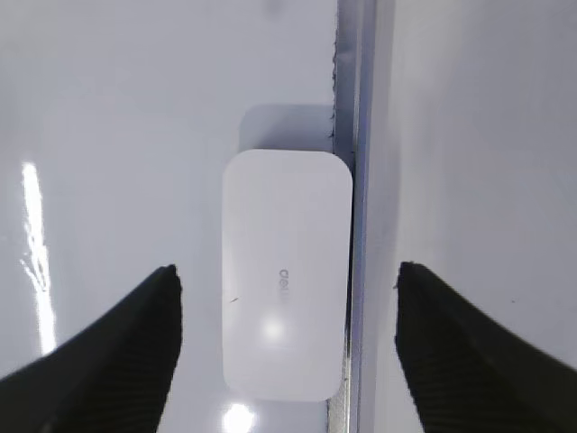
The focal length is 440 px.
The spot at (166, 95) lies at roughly 227 mm from the camera.
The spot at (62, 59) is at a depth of 225 mm.
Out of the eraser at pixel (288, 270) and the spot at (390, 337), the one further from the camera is the spot at (390, 337).
